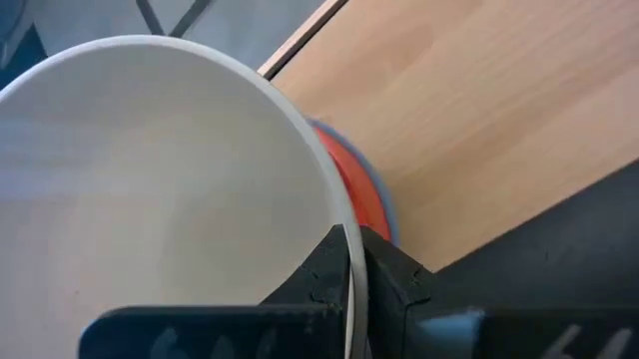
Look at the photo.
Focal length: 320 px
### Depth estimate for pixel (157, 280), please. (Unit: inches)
5.8 inches.

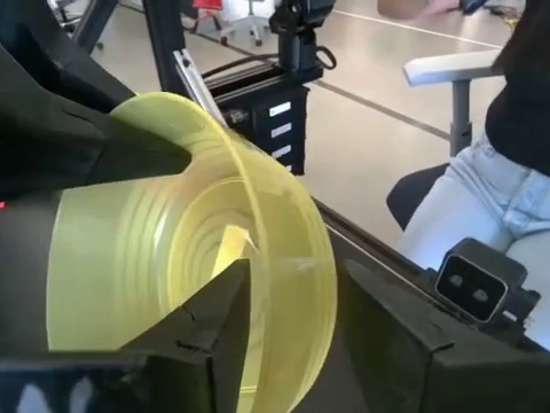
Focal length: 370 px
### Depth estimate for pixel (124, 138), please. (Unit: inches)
4.8 inches.

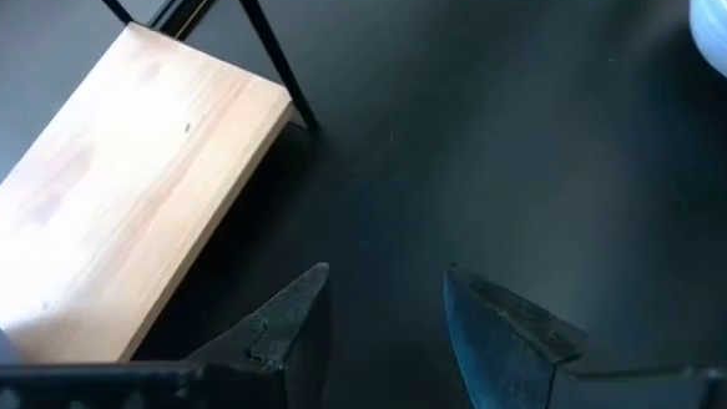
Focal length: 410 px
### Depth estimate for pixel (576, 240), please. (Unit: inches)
11.0 inches.

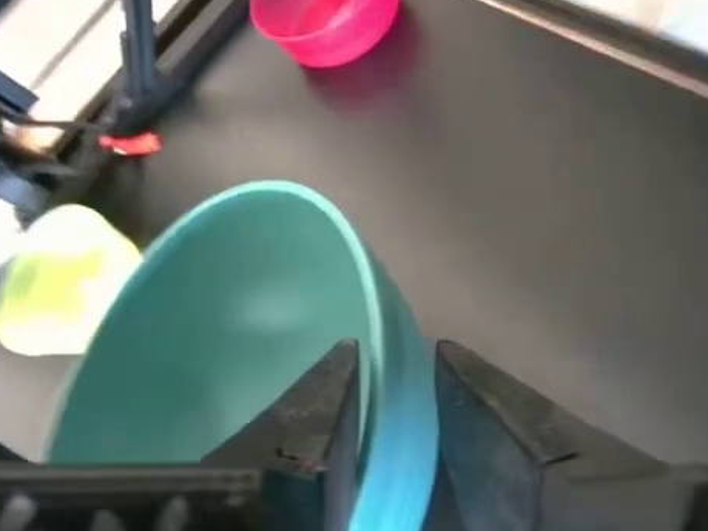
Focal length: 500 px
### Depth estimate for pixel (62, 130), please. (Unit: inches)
19.0 inches.

